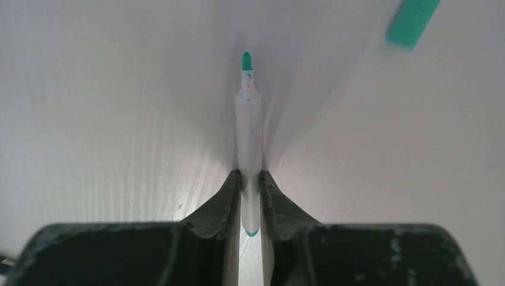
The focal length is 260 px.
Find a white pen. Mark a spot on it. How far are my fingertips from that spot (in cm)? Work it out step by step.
Where the fingertips would meet: at (251, 174), depth ≈ 14.9 cm
White pen: at (248, 98), depth ≈ 11.8 cm
Ahead = object depth - fingertip depth = 11.8 - 14.9 = -3.1 cm
Right of the fingertips ≈ -0.1 cm
Down from the fingertips ≈ -3.9 cm
Straight-line distance = √(ahead² + right² + down²) = √((-3.1)² + (-0.1)² + (-3.9)²) = 5.0 cm
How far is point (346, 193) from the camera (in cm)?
16.1
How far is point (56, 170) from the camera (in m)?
0.138
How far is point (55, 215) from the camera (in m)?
0.155
